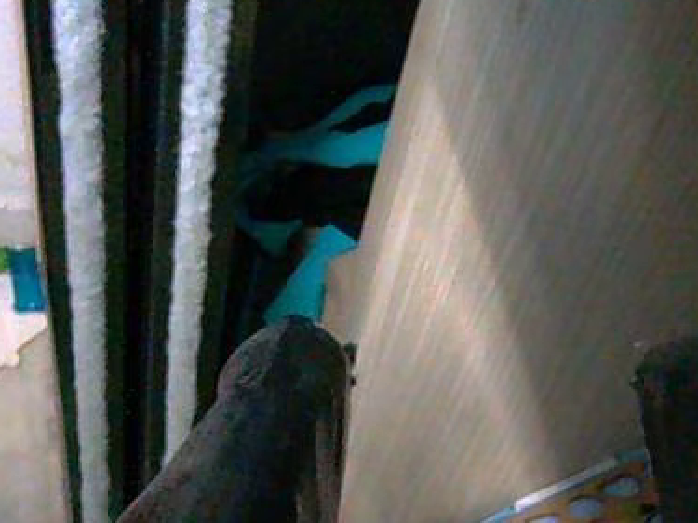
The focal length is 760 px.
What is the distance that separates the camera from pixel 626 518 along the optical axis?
1.767 ft

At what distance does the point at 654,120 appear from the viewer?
372 mm

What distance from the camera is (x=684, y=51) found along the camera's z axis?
1.144 feet

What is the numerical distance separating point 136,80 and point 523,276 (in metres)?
0.250

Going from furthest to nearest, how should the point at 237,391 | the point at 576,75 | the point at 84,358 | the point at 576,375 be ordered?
1. the point at 576,375
2. the point at 576,75
3. the point at 84,358
4. the point at 237,391

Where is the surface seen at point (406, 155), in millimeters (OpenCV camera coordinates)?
(26, -46, 335)

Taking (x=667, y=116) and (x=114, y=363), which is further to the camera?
(x=667, y=116)

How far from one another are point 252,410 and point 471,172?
0.958 ft

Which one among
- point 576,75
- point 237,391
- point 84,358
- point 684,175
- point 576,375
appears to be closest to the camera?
point 237,391

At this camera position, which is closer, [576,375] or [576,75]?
[576,75]

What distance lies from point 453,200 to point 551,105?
0.063 metres

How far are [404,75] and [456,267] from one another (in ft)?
0.360

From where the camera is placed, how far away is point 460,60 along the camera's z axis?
313 millimetres

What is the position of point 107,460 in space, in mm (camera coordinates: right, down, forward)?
(-99, 83, 318)

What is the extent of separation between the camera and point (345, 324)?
1.291 ft

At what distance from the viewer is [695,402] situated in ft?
0.258

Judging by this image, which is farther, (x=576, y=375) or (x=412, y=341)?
(x=576, y=375)

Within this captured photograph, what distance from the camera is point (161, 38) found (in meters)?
0.211

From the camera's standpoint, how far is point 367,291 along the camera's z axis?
379 mm

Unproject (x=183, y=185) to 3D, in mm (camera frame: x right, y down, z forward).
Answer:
(-48, -22, 232)

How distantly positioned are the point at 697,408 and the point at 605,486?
0.550 metres

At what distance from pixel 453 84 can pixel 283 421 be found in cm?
26.7

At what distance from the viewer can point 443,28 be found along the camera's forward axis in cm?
30.2
